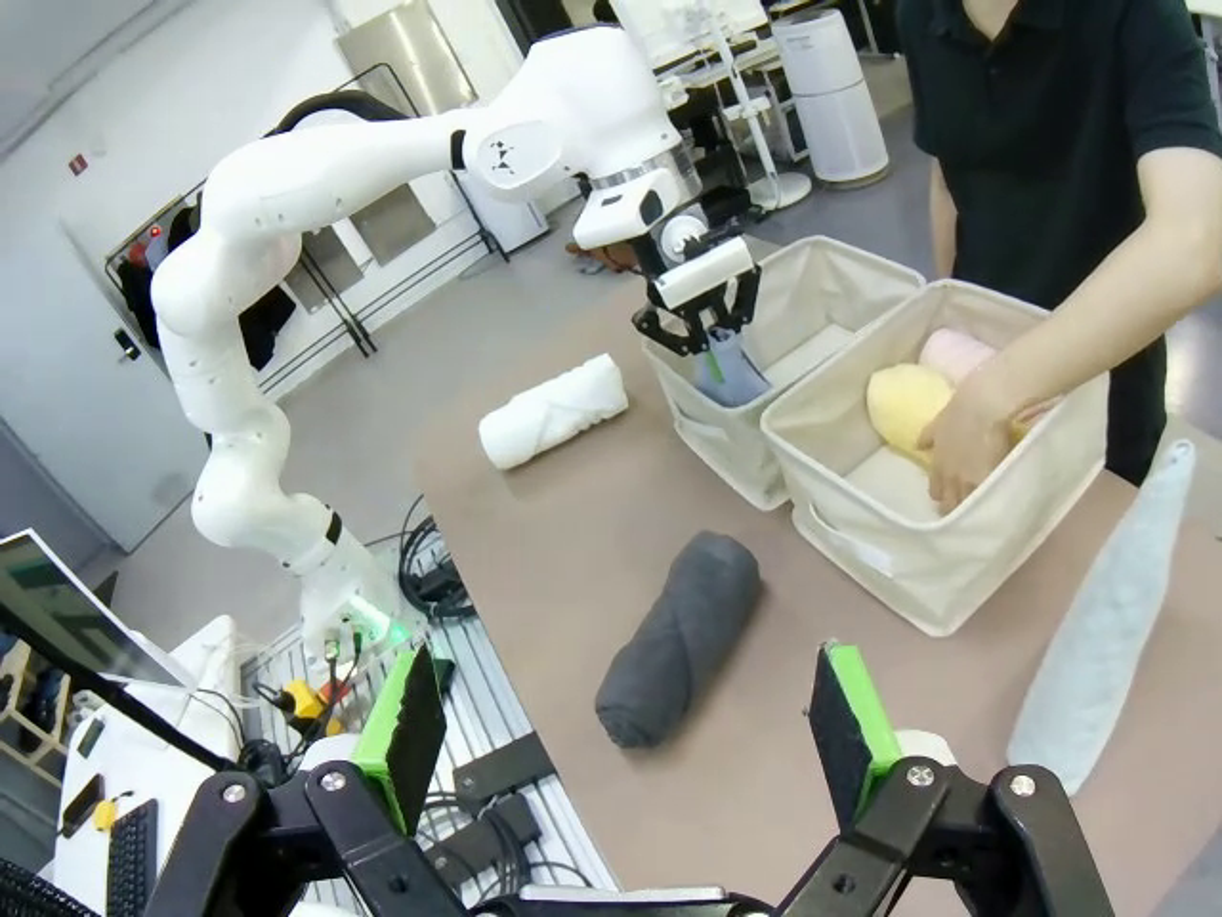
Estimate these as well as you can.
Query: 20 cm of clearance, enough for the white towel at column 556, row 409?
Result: yep
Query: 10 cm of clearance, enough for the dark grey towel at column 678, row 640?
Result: yep
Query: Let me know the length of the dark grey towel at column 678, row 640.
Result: 21.2 cm
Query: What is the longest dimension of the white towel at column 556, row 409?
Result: 21.1 cm
